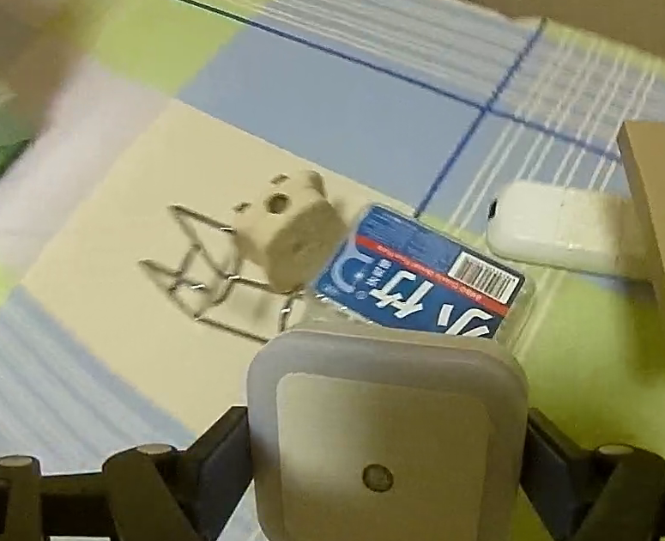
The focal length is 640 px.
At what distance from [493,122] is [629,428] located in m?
0.174

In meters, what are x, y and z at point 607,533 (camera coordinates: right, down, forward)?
(0.035, 0.034, 0.072)

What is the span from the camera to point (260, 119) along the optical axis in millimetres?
355

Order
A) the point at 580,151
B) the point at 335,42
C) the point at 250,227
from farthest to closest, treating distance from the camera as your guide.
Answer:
1. the point at 335,42
2. the point at 580,151
3. the point at 250,227

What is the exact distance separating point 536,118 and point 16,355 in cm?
30.3

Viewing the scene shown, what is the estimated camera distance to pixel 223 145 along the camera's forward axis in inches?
13.76

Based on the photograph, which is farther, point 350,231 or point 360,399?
point 350,231

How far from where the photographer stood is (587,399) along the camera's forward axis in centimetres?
24.9

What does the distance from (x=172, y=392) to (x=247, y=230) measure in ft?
0.274

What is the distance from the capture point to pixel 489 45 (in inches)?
14.07

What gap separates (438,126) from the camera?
1.090 ft

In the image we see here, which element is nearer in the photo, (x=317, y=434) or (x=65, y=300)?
(x=317, y=434)

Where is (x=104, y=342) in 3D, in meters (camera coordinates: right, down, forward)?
(-0.113, 0.035, 0.301)

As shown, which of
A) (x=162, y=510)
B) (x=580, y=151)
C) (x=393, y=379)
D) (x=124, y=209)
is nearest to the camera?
(x=162, y=510)

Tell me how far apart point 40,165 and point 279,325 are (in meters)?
0.198

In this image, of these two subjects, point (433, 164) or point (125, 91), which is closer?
point (433, 164)

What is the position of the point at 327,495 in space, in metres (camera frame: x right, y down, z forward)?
(-0.002, 0.051, 0.140)

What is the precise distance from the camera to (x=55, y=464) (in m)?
0.273

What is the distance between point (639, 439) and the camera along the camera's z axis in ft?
0.774

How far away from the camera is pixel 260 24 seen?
39.8cm

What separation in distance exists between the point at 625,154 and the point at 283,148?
0.635ft

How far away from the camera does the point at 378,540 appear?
0.136 m

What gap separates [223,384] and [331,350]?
0.520 ft
